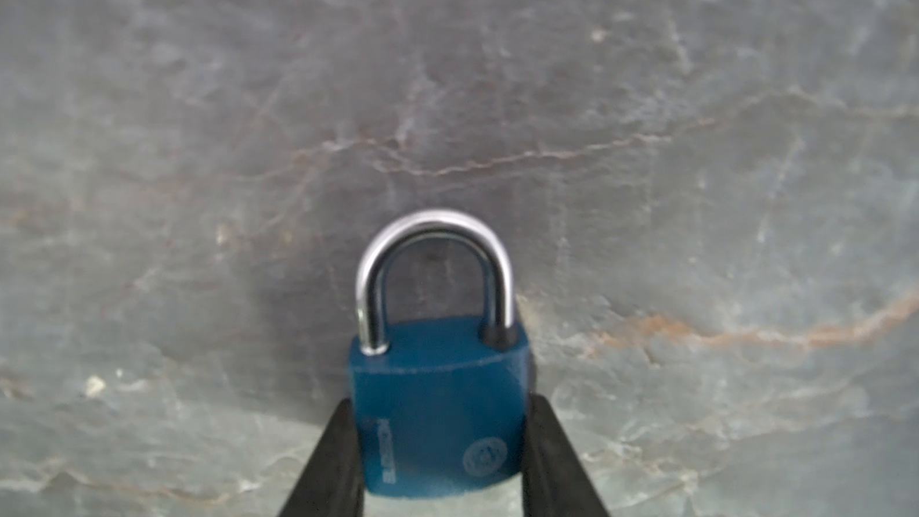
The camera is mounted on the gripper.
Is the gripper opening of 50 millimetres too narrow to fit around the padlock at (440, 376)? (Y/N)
N
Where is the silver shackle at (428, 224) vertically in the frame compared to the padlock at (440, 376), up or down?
up
